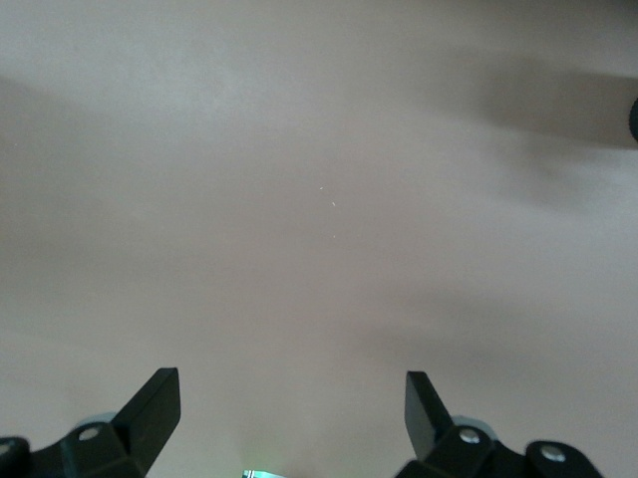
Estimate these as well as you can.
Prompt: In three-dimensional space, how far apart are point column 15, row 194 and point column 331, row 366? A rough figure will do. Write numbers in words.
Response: five hundred seventy-six millimetres

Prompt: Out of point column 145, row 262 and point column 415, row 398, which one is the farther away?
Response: point column 145, row 262

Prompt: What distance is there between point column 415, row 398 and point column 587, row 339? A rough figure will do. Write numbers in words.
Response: six hundred twenty-nine millimetres

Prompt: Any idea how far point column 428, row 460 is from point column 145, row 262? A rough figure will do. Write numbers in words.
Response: six hundred twelve millimetres

